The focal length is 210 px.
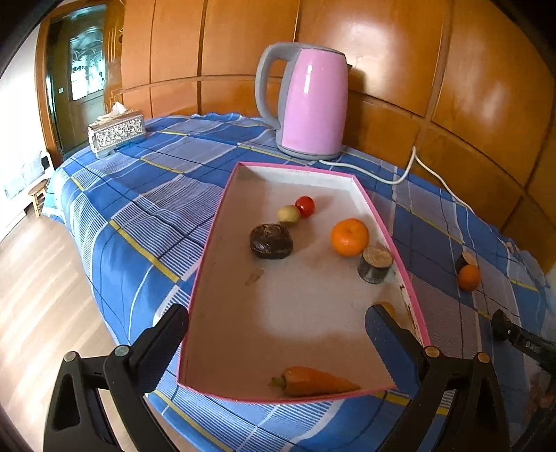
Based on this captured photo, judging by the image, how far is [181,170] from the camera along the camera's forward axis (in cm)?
35.4

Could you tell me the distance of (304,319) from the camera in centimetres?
17.3

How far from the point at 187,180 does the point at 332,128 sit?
0.962ft

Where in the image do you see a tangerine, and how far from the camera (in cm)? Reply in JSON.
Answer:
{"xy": [349, 236], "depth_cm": 20.9}

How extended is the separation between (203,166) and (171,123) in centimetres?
44.8

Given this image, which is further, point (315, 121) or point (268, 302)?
point (315, 121)

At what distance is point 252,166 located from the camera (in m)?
0.316

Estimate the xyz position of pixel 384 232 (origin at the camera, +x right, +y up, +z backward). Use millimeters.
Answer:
(126, 11, -226)

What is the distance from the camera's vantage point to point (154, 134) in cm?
52.7

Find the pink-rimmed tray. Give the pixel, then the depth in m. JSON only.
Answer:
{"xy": [222, 208], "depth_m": 0.236}

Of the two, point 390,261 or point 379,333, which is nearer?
point 379,333

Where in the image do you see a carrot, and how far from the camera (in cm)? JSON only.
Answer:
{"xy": [313, 381], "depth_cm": 11.9}

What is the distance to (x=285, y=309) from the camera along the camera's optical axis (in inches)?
7.03

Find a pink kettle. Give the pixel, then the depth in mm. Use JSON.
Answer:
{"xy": [311, 104], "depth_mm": 338}

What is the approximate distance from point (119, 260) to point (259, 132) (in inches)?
18.44

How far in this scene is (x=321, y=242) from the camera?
0.242m

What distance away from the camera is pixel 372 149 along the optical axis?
0.505 m

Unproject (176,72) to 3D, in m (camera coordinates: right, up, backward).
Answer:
(-0.422, 0.716, -0.612)

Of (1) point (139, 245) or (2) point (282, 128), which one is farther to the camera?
(2) point (282, 128)

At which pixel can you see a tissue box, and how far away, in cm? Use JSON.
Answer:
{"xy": [116, 133], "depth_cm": 41.0}

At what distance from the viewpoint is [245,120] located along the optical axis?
613 mm

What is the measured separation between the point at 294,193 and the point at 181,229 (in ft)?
0.555

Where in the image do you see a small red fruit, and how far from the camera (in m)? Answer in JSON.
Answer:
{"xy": [305, 205], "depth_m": 0.259}
